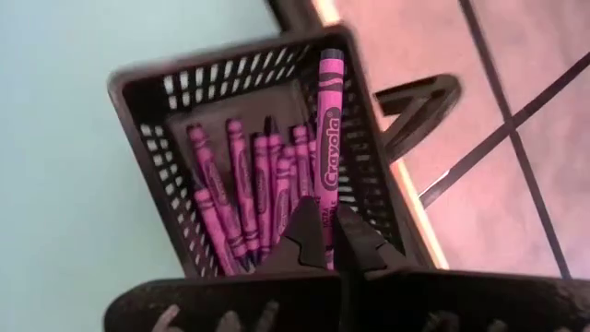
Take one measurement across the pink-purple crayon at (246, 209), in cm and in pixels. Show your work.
Physical size: about 8.4 cm
Edge pixels: (234, 119), (253, 261)
Size in pixels = sqrt((253 - 234)^2 + (261 - 119)^2) = 143 px
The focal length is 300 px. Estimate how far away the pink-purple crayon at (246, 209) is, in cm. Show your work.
Depth = focal length * physical size / size in pixels = 300 * 8.4 / 143 = 17.6 cm
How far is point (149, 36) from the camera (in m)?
0.160
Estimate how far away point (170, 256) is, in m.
0.167
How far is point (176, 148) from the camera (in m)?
0.167
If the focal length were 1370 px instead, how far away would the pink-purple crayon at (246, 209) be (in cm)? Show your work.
Depth = focal length * physical size / size in pixels = 1370 * 8.4 / 143 = 80.5 cm
